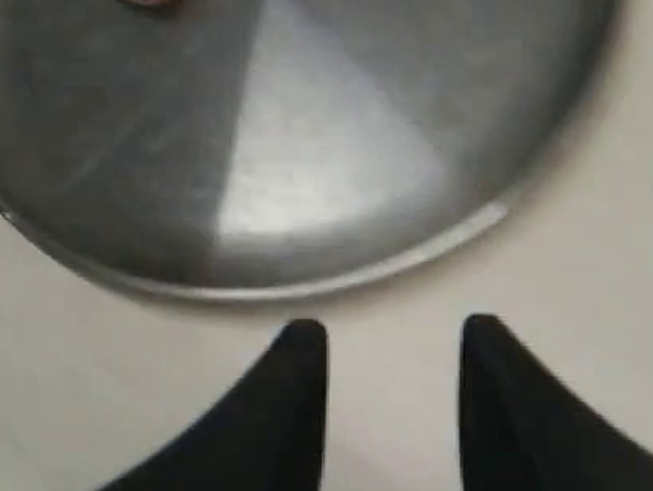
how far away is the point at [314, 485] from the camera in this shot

11.0 cm

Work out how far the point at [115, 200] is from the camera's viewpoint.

27.2 cm

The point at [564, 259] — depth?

24.4 cm

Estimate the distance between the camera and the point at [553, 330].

23.6 cm

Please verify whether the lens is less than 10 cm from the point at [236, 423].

yep

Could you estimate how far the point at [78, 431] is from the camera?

25.2 cm

